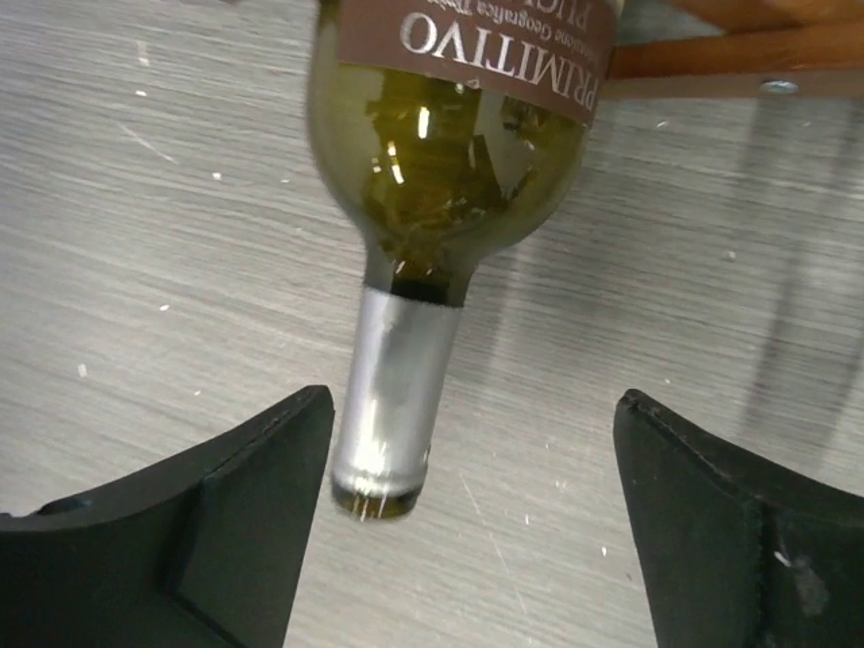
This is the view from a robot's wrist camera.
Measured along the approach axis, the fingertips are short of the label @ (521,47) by 0.042 m.
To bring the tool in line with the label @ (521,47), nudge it right.
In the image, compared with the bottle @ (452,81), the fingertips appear lower.
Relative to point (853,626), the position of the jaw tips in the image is higher.
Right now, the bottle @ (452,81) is 0.076 m from the gripper tips.
